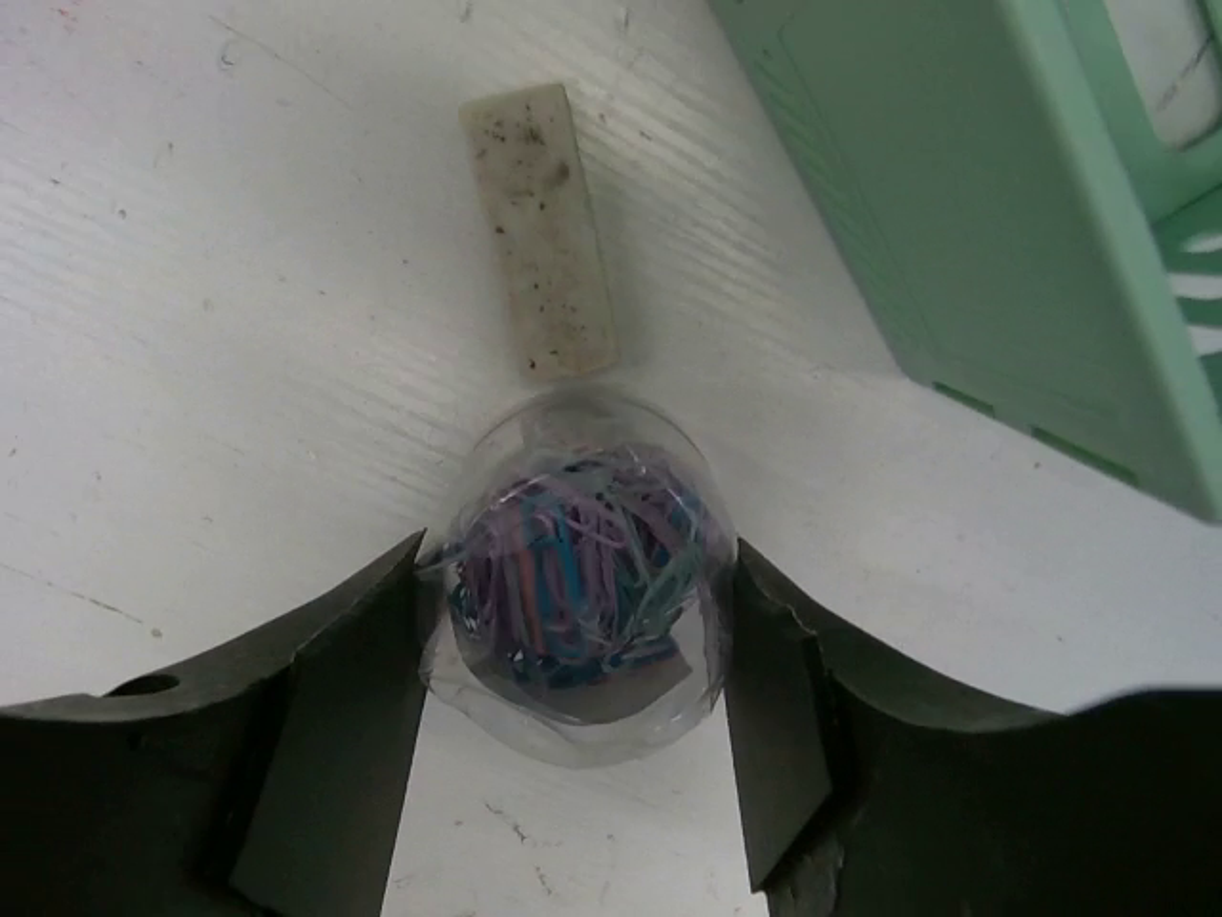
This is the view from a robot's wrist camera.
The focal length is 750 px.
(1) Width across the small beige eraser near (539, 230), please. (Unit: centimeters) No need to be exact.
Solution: 2 cm
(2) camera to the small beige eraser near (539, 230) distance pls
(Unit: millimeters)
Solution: 144 mm
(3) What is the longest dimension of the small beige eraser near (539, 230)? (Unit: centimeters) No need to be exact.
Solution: 5 cm
